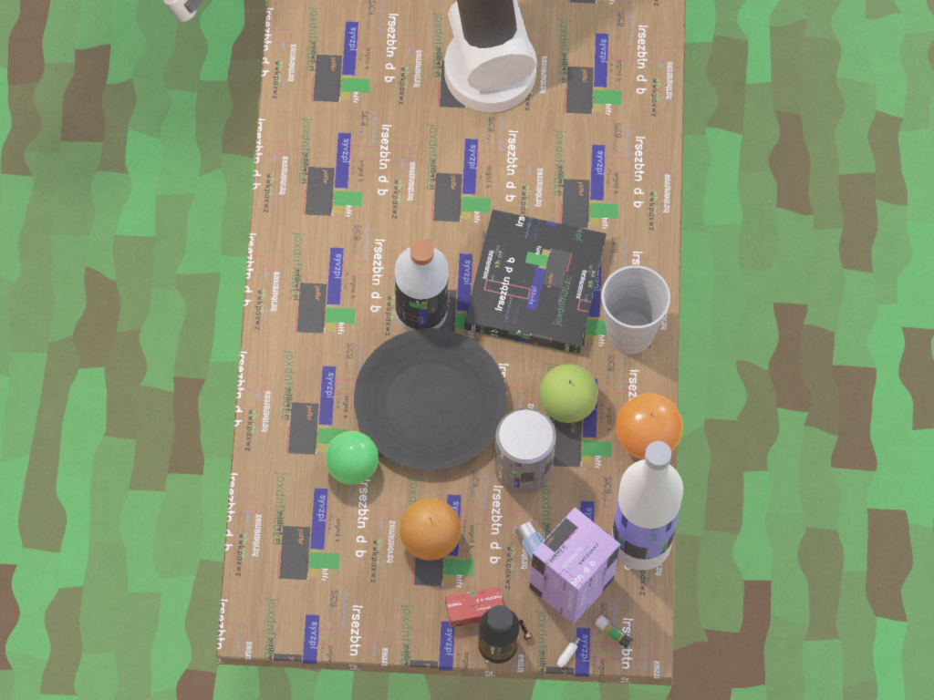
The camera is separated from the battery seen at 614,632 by 4.00 m.
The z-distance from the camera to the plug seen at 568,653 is 3.99 m.
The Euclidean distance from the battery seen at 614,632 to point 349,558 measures 0.34 m.
